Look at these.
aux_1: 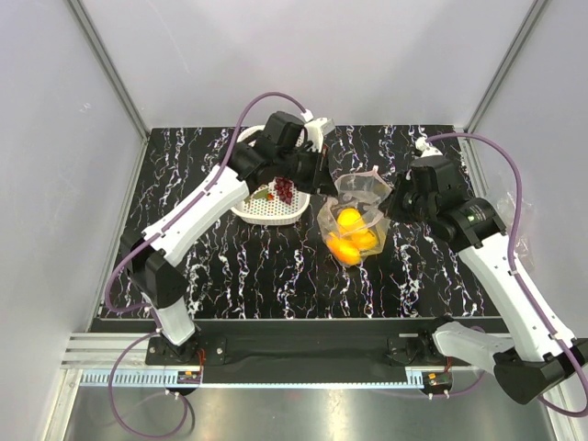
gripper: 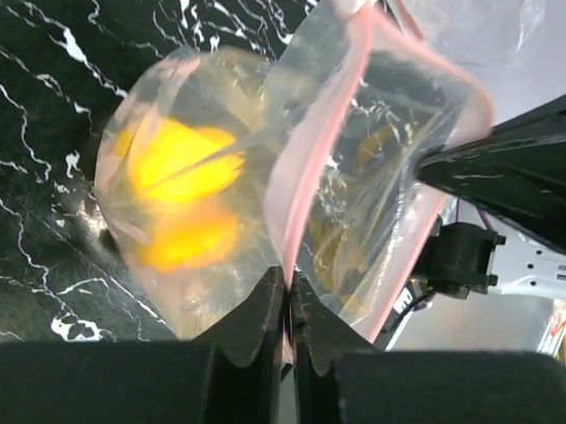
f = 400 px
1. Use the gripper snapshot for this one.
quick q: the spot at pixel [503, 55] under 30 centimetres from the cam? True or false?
False.
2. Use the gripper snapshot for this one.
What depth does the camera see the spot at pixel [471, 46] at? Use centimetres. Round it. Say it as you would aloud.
Fifty-seven centimetres.
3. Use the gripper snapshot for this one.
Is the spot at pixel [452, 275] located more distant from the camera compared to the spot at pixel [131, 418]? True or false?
True.
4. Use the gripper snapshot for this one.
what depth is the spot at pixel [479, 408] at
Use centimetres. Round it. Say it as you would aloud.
Three centimetres.
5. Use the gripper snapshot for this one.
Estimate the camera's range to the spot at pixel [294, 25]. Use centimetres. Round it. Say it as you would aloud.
Forty-eight centimetres.
